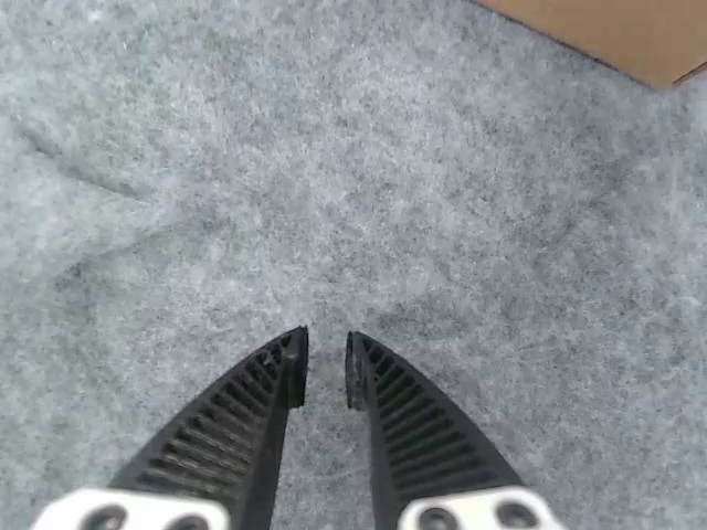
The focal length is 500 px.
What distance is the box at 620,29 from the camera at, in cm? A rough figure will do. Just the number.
17
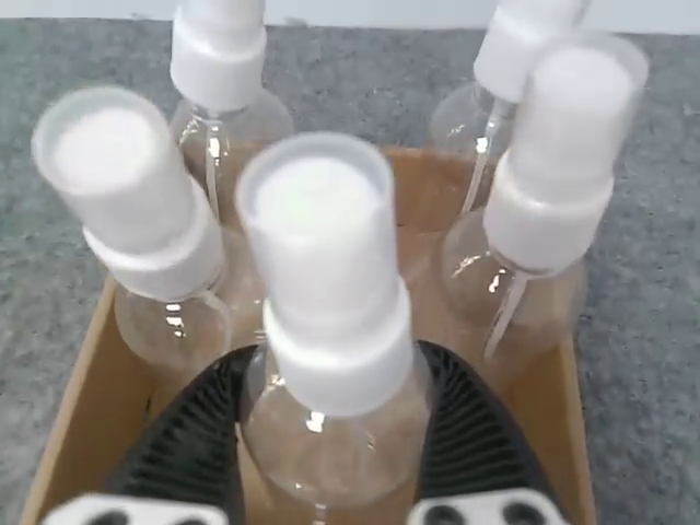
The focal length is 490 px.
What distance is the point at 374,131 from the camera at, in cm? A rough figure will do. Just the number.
30
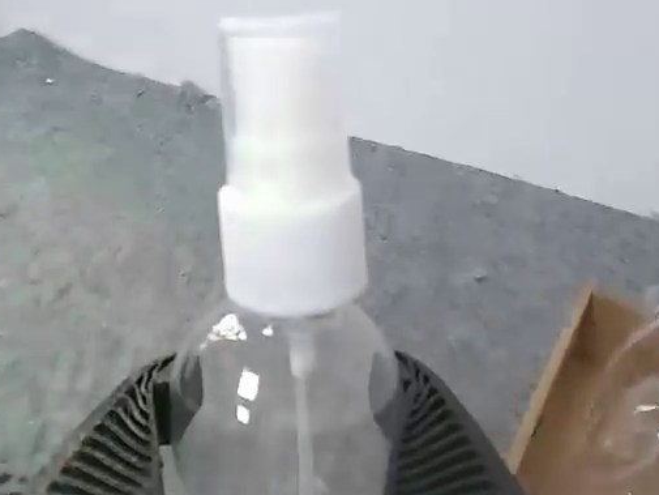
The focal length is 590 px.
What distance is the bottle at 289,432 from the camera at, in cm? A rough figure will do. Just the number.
10
